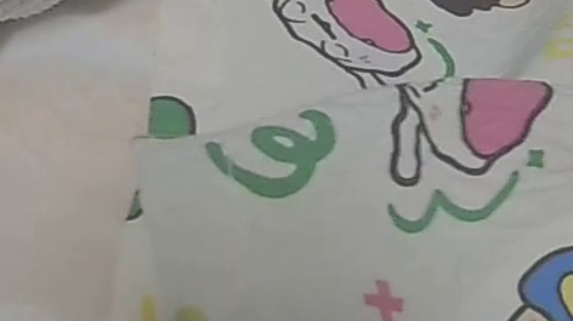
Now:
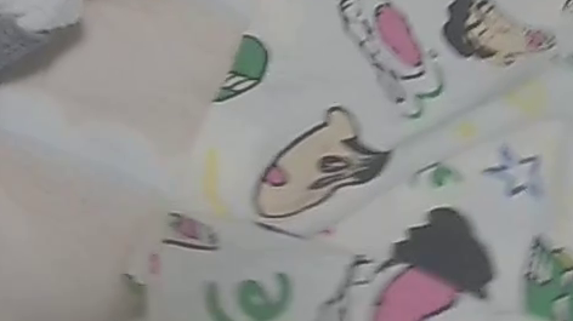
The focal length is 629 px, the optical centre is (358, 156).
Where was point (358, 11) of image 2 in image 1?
[302, 5]
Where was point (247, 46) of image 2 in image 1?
[159, 112]
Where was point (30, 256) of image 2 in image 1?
out of view
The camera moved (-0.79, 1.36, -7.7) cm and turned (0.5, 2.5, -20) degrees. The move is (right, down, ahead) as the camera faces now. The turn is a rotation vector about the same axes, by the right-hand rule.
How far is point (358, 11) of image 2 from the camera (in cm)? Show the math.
Match in image 1: (302, 5)
Lens distortion: small
With the camera's turn undone = (302, 5) rotated by (-0.5, -2.5, 20) degrees = (329, -5)
Shift in x = 329 - 358 = -29 px
Pixels from centre = 329 - 358 = -29 px
Depth = (focal length · move right - pixels from centre · move ahead) / shift = (629 · (-0.79) - (-29) · (-7.7)) / (-29) = (-496.91 - 223.3) / (-29) = -720.21 / (-29) = 24.8 cm
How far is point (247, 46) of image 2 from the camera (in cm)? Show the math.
Match in image 1: (159, 112)
Lens distortion: small
With the camera's turn undone = (159, 112) rotated by (-0.5, -2.5, 20) degrees = (156, 46)
Shift in x = 156 - 247 = -91 px
Pixels from centre = 156 - 358 = -202 px
Depth = (focal length · move right - pixels from centre · move ahead) / shift = (629 · (-0.79) - (-202) · (-7.7)) / (-91) = (-496.91 - 1555.4) / (-91) = -2052.31 / (-91) = 22.6 cm
